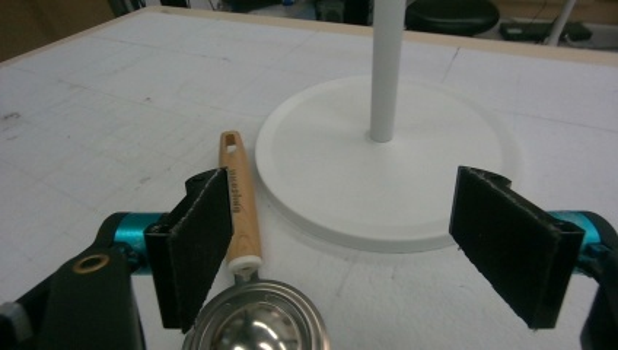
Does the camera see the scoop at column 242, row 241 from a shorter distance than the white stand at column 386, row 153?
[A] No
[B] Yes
[B] Yes
